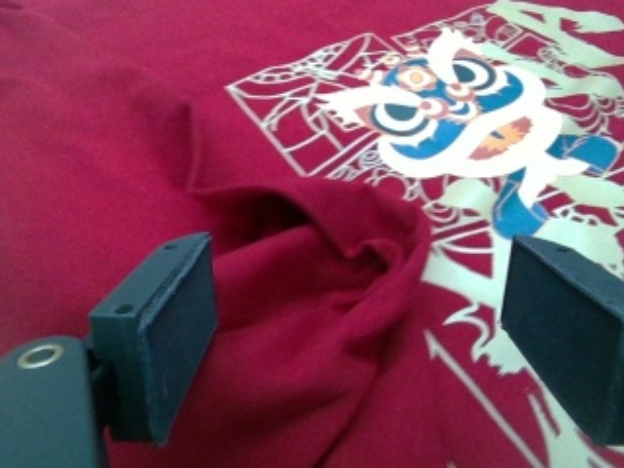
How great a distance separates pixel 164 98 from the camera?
19.9cm

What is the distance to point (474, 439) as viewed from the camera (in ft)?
0.399

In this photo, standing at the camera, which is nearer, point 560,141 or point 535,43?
point 560,141

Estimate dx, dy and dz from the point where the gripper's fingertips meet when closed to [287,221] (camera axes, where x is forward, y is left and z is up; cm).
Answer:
(3.6, 2.1, 1.2)

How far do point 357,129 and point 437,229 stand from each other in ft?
0.201

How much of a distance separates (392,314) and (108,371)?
7.6 centimetres

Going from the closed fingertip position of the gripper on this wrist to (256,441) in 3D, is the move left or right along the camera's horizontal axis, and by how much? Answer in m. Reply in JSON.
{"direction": "left", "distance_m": 0.026}

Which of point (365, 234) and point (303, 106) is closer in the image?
point (365, 234)

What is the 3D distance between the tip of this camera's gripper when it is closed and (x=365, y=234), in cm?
3.3

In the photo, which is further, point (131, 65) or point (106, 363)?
point (131, 65)

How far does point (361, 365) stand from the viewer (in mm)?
112

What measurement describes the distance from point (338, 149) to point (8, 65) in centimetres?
17.0

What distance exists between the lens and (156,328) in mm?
71

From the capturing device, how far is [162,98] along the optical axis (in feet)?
0.653

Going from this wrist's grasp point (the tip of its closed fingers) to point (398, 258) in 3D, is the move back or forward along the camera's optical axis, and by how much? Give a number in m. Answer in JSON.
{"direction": "forward", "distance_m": 0.026}

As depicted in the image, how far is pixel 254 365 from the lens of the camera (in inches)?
3.97

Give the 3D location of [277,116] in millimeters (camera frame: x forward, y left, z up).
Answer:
(198, 16, 55)

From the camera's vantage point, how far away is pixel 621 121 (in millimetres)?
192

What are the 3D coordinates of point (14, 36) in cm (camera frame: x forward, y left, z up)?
(22.6, 15.7, 10.4)

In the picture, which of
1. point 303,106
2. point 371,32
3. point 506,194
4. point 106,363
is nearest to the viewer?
point 106,363

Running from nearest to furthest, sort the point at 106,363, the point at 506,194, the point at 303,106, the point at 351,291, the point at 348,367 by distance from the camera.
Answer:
the point at 106,363 < the point at 348,367 < the point at 351,291 < the point at 506,194 < the point at 303,106

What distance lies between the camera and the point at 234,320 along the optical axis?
114mm

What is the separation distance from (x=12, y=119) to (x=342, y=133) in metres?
0.146

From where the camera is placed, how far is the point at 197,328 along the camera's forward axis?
3.52 inches

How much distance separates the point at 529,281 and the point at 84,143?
7.01 inches

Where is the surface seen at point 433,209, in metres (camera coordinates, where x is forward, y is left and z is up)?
(0.167, -0.048, 0.010)

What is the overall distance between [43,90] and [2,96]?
0.017m
